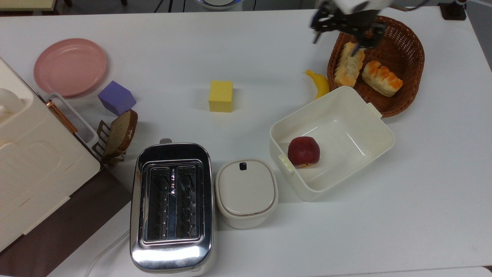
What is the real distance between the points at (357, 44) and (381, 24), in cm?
7.5
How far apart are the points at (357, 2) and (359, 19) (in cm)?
7.7
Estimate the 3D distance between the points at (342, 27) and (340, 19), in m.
0.019
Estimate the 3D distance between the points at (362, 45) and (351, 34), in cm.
4.0
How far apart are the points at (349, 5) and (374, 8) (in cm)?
8.4
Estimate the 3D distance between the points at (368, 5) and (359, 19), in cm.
5.2
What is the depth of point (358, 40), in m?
0.733
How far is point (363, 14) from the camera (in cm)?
64.2
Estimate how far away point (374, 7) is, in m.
0.617
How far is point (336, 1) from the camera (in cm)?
59.9
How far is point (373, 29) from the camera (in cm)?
70.8
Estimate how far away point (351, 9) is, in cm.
59.3
